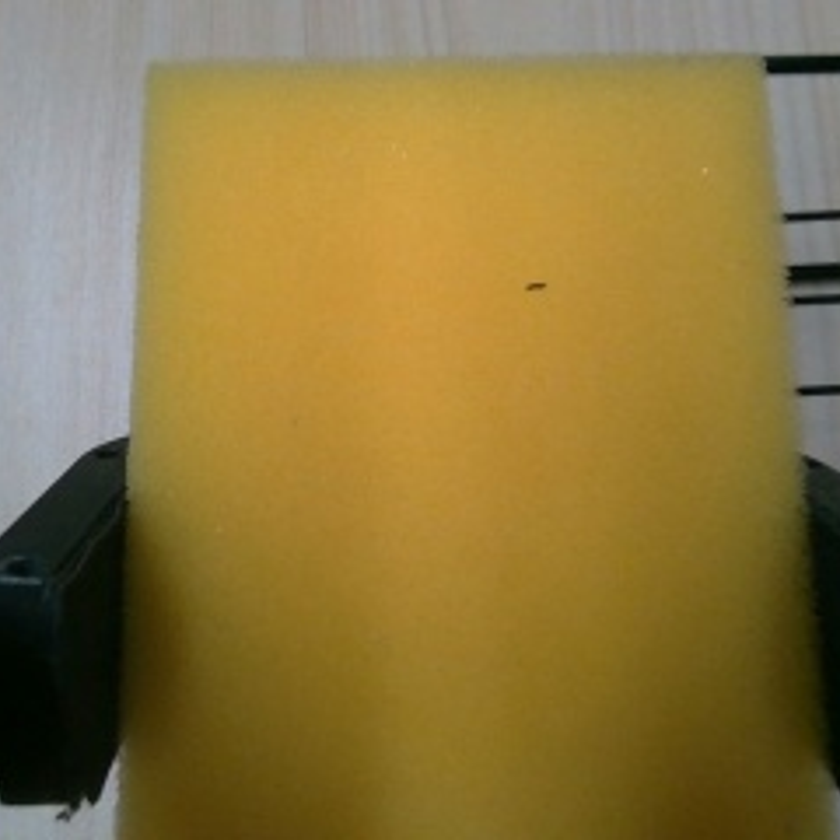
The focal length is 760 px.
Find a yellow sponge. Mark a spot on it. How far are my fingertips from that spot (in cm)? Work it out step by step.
Where the fingertips would meet: pixel (426, 464), depth ≈ 11.2 cm
Yellow sponge: pixel (456, 435), depth ≈ 7.7 cm
Ahead = object depth − fingertip depth = 7.7 − 11.2 = -3.5 cm
Right of the fingertips ≈ 0.0 cm
Down from the fingertips ≈ -0.5 cm
Total distance = √(ahead² + right² + down²) = √((-3.5)² + 0.0² + (-0.5)²) = 3.5 cm
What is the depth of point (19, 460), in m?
0.183
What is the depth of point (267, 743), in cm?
7.4
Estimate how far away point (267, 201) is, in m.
0.078
